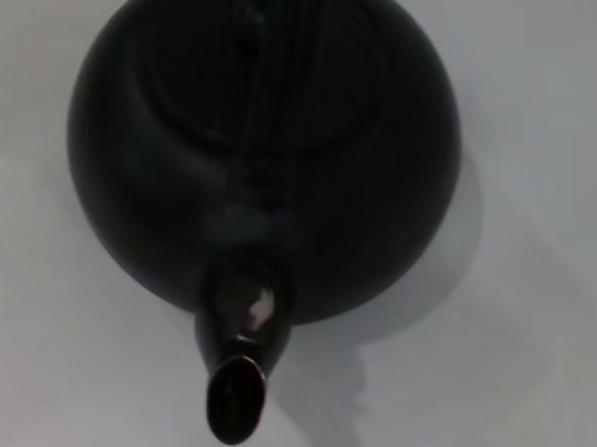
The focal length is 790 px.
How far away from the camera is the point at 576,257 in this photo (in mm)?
304

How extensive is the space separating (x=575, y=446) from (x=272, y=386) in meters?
0.10

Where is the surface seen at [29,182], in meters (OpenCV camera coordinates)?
(-0.104, -0.016, 0.306)

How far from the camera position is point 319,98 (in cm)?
22.6

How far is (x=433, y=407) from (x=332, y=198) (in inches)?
3.68

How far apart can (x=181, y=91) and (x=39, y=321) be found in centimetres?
10.8

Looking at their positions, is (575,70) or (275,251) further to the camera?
(575,70)

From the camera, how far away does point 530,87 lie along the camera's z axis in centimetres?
34.1

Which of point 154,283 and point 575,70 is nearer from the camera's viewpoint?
point 154,283

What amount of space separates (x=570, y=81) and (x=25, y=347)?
24.7 cm

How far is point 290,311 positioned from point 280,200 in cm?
2.9

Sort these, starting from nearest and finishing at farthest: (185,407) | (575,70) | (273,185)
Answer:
(273,185) → (185,407) → (575,70)

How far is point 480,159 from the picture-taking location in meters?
0.32

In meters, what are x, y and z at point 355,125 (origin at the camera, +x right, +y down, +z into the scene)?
(0.017, -0.029, 0.227)

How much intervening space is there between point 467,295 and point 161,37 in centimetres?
14.5

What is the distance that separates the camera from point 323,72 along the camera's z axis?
0.752 ft

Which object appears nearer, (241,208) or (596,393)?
(241,208)

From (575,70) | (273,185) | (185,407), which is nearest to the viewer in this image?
(273,185)

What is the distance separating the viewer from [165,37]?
23.4cm

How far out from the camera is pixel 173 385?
0.27 m

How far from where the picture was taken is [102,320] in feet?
0.93

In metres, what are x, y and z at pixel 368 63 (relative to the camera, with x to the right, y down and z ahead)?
(0.021, -0.048, 0.235)

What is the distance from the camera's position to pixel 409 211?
239mm
